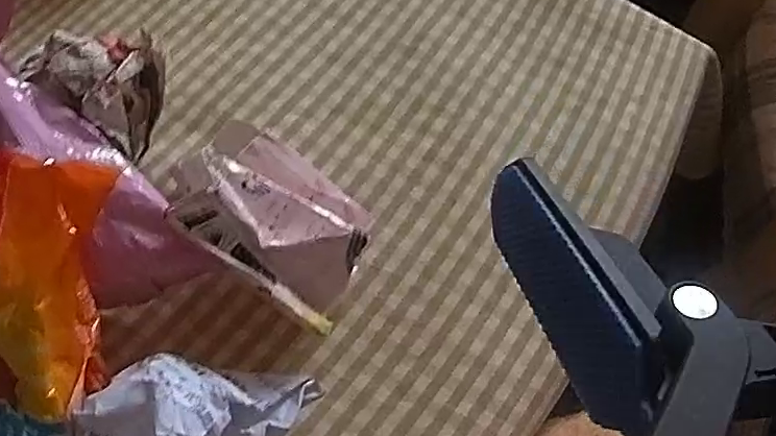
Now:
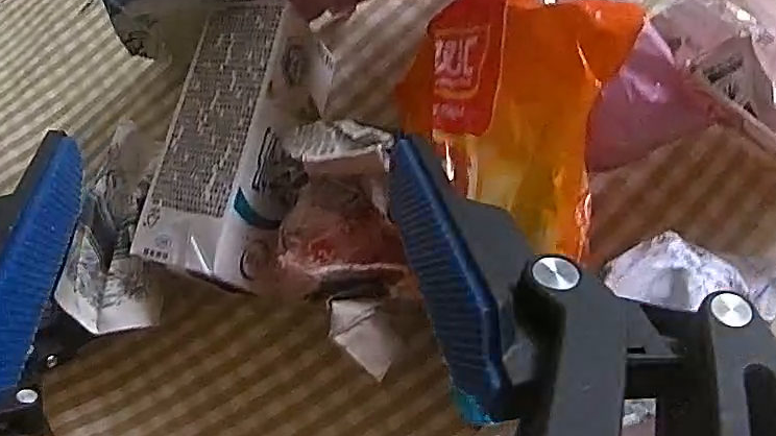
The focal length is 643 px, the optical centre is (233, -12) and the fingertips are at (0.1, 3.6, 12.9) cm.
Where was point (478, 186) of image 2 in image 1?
out of view
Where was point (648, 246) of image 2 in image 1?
[133, 367]
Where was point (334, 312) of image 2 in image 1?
out of view
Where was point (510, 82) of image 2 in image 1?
[9, 228]
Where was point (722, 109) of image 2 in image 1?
[209, 251]
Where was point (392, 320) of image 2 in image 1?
out of view
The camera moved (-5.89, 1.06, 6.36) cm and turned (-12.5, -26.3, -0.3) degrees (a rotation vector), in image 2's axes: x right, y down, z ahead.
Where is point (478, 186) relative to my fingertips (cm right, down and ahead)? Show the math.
Match in image 1: out of view, so can't triangulate
Depth by eye: about 16.8 cm
Right of the camera: about 7.0 cm
Down from the camera: about 5.6 cm
From the fingertips = (right, down, depth) - fingertips = (7.0, 5.6, 16.8) - (0.1, 3.6, 12.9) = (6.9, 2.0, 3.9) cm
Between the fingers? no
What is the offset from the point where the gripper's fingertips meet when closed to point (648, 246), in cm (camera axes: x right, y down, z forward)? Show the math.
Match in image 1: (133, 367)
Lens distortion: too large to triangulate
Depth by eye: about 14.3 cm
Right of the camera: about 11.7 cm
Down from the camera: about 7.3 cm
From the fingertips = (right, down, depth) - fingertips = (11.7, 7.3, 14.3) - (0.1, 3.6, 12.9) = (11.6, 3.7, 1.4) cm
Between the fingers? no
